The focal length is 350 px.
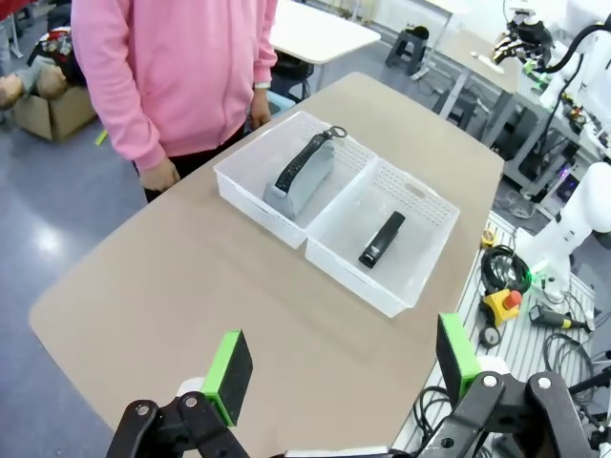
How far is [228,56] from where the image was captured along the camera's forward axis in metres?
0.690

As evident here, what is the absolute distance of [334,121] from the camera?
0.904 metres

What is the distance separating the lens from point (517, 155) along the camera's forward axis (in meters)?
2.235

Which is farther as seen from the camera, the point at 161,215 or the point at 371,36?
the point at 371,36

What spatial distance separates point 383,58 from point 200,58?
339.8 cm

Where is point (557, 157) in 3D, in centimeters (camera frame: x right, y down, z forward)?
(187.7, -57.5, 207.7)

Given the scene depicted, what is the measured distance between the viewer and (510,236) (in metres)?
0.992

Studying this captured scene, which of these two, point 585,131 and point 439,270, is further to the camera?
point 585,131

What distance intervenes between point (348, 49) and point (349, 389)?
1.270m

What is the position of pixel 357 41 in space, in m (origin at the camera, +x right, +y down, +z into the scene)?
(0.223, -0.849, 1.351)

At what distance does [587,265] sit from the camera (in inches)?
74.75

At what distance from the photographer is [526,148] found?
7.101 ft

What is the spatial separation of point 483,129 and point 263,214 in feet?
9.785

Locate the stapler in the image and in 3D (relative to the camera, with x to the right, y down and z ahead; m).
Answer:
(382, 239), at (0.142, 0.008, 0.641)

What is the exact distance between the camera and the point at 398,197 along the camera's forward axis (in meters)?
0.757

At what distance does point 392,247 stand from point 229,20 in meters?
0.596

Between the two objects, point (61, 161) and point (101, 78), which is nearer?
point (101, 78)

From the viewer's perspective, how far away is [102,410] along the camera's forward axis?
0.398m
